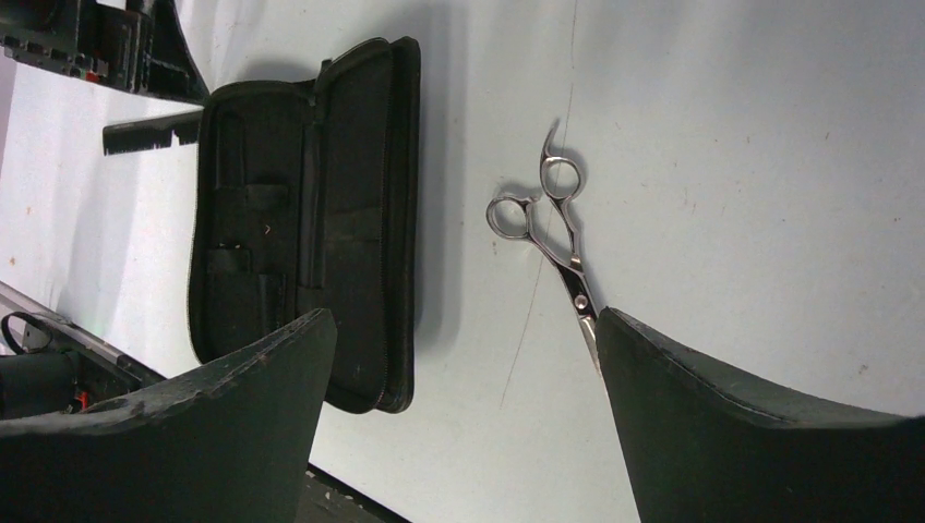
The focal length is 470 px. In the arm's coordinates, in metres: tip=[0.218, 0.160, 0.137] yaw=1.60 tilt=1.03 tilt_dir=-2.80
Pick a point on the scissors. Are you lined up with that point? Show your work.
Scissors: at (569, 269)
Where the gripper would land if lowered vertically: (565, 309)
Error right in the picture ~ 0.004 m
Error up in the picture ~ 0.021 m
Picture right, in the arm's axes = (cos(yaw), sin(yaw)) = (cos(1.60), sin(1.60)) = (-0.029, 1.000)
Picture up, in the arm's axes = (-sin(yaw), cos(yaw)) = (-1.000, -0.029)
Move = error right * picture right + error up * picture up = 0.004 * (-0.029, 1.000) + 0.021 * (-1.000, -0.029) = (-0.021, 0.003) m
Goal = tip + move = (0.218, 0.160) + (-0.021, 0.003) = (0.197, 0.163) m
Length of the move = sqrt((-0.021)**2 + 0.003**2) = 0.021 m
Lined up (within 0.02 m)? 0.021 >= 0.02, so no
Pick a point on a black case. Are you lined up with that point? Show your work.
Black case: at (307, 207)
Where the gripper would land if lowered vertically: (565, 309)
Error right in the picture ~ -0.179 m
Error up in the picture ~ 0.069 m
Picture right, in the arm's axes = (cos(yaw), sin(yaw)) = (cos(1.60), sin(1.60)) = (-0.029, 1.000)
Picture up, in the arm's axes = (-sin(yaw), cos(yaw)) = (-1.000, -0.029)
Move = error right * picture right + error up * picture up = -0.179 * (-0.029, 1.000) + 0.069 * (-1.000, -0.029) = (-0.064, -0.181) m
Goal = tip + move = (0.218, 0.160) + (-0.064, -0.181) = (0.154, -0.021) m
Length of the move = sqrt((-0.064)**2 + (-0.181)**2) = 0.192 m
Lined up (within 0.02 m)? 0.192 >= 0.02, so no
